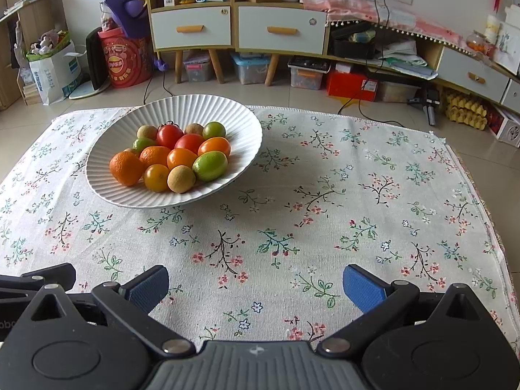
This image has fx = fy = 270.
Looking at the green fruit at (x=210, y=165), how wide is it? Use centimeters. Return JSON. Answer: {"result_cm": 3.3}
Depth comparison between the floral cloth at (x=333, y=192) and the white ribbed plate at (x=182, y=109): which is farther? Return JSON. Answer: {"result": "white ribbed plate"}
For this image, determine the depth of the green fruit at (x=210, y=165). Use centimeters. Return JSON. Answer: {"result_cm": 24.9}
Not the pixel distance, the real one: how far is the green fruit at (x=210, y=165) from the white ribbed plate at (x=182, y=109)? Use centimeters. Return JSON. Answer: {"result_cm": 15.5}
